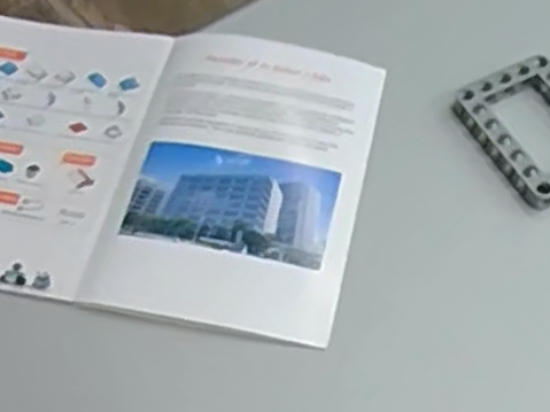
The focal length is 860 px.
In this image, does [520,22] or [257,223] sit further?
[520,22]

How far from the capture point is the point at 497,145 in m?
0.385

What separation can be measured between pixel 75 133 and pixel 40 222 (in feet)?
0.165

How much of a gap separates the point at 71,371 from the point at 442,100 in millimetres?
211

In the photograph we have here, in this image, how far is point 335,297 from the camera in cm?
35.6

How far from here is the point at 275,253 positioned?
14.41 inches

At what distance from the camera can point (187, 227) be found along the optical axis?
14.76 inches

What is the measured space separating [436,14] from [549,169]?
4.15 inches

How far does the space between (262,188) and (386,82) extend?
8.5cm

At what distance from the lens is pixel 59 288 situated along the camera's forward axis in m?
0.369

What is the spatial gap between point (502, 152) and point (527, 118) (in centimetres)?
2.3

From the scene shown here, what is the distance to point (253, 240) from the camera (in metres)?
0.370

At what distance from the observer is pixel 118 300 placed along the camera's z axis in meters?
0.362

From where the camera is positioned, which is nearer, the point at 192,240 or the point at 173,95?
the point at 192,240

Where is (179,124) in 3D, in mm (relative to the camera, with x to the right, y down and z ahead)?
(-44, -38, 402)

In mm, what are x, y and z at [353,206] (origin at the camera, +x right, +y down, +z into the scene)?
(34, 0, 379)

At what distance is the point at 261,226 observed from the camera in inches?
14.67

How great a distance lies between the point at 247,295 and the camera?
35.6 cm

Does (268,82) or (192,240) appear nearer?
(192,240)

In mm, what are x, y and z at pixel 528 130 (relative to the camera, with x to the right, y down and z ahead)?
(114, -34, 388)

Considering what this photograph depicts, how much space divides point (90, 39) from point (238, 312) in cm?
17.5
